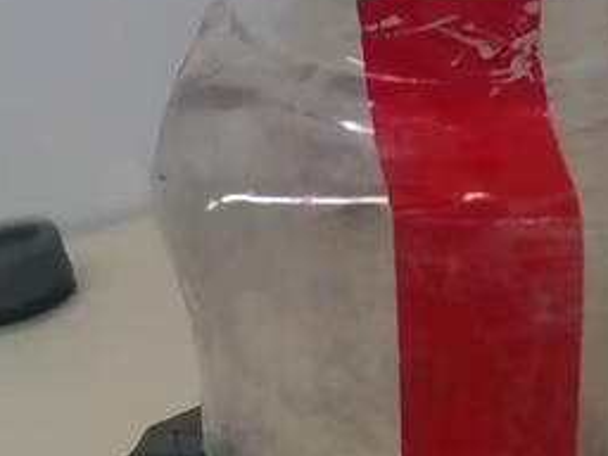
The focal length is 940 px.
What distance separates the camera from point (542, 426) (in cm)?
6.3

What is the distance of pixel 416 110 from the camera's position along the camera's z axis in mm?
67

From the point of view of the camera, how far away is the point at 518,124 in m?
0.066

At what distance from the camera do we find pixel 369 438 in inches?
2.53

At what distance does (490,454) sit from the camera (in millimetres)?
63

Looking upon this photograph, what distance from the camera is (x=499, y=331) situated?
6.1 centimetres

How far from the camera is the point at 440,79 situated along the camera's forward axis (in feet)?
0.224

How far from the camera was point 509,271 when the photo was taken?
0.199 ft

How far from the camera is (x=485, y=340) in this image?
0.202 feet
